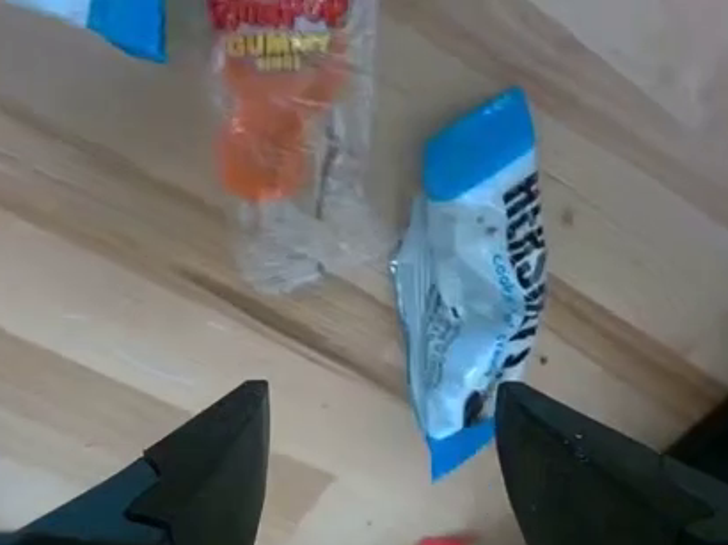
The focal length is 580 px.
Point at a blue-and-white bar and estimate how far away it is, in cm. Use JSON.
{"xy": [476, 283], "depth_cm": 12.9}
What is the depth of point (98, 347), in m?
0.152
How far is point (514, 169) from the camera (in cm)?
12.0
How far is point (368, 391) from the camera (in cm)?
16.1
